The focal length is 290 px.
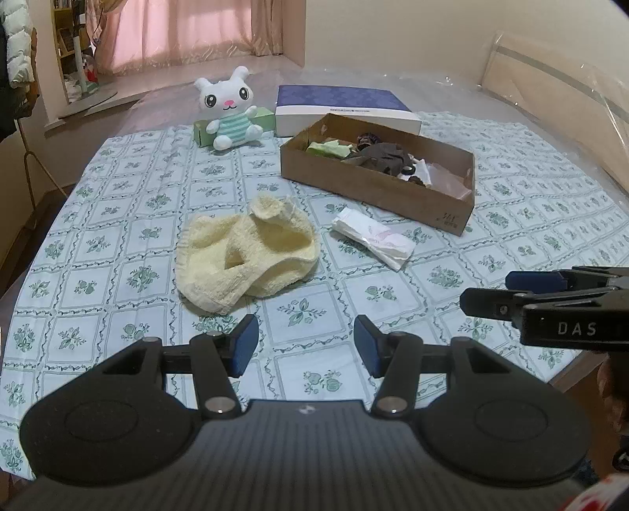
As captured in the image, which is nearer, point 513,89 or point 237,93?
point 237,93

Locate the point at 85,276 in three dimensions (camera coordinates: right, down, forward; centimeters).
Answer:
(-32.7, 4.0, 34.3)

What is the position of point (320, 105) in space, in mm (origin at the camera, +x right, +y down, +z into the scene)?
(35, -355, 666)

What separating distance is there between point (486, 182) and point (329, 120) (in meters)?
0.386

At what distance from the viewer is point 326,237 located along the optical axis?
1.380ft

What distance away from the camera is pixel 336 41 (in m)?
1.205

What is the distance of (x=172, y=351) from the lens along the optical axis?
8.9 centimetres

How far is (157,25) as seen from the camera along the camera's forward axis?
139.3 centimetres

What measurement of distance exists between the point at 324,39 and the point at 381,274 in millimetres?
1346

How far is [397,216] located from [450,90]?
3.815 feet

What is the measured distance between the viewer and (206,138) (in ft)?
1.997

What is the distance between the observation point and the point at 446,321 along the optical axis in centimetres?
32.2

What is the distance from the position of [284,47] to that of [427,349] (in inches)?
84.51

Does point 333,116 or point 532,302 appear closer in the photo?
point 532,302

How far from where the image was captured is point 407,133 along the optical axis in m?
0.563

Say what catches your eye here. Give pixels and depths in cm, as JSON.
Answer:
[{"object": "yellow knit cloth", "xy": [244, 260], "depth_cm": 33.1}, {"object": "floral sheet", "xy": [118, 244], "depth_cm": 39.2}, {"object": "white packet", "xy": [374, 242], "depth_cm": 39.1}, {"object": "cardboard box", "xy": [377, 189], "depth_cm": 45.1}]

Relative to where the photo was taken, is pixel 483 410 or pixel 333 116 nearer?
pixel 483 410

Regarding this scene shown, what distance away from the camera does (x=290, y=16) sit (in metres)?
1.338
